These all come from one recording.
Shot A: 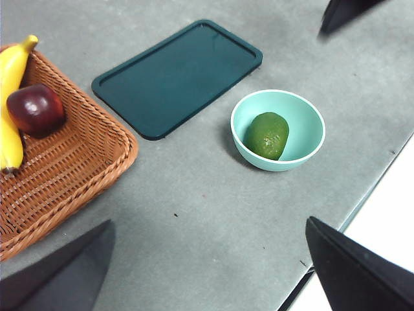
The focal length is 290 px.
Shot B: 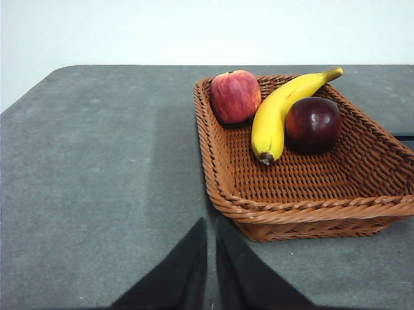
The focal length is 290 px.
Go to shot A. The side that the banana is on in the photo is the left.
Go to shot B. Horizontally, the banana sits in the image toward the right.
